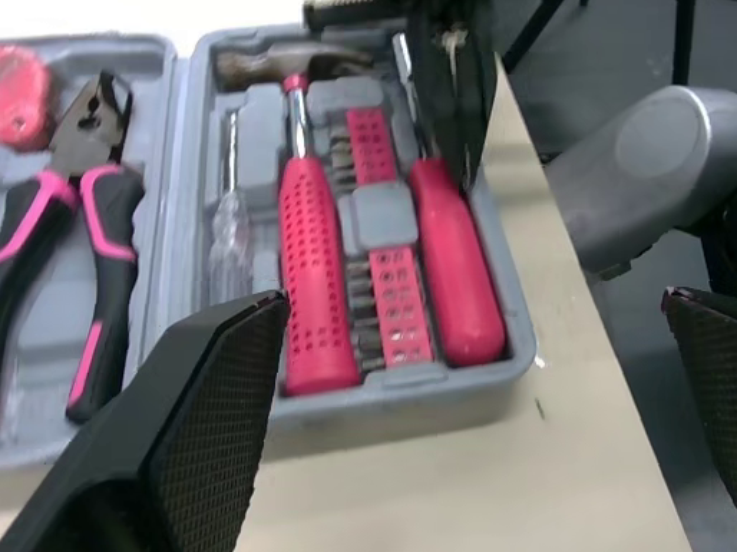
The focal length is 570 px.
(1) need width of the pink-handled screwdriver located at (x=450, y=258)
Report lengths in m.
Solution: Approx. 0.022 meters.
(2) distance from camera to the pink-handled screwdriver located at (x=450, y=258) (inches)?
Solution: Approx. 8.1 inches.
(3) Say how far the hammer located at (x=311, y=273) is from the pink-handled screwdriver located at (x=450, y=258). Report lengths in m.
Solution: Approx. 0.051 meters.
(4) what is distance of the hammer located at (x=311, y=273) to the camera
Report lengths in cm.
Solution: Approx. 20.5 centimeters.
